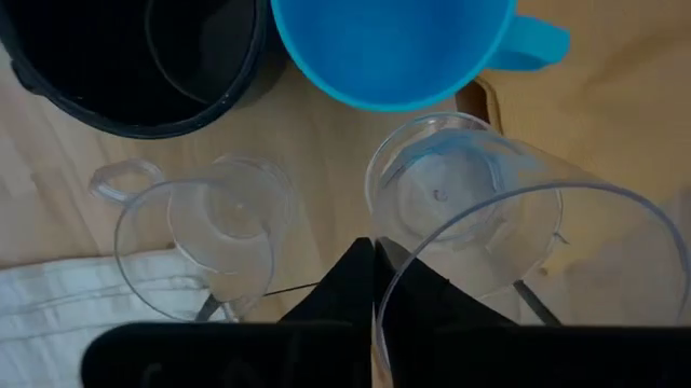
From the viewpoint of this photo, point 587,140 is 24 cm away.
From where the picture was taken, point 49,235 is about 30 cm away.
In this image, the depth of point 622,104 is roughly 25 cm.
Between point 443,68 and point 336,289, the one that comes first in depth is point 336,289.
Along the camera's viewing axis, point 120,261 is 30 cm out.
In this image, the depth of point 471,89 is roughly 24 cm.
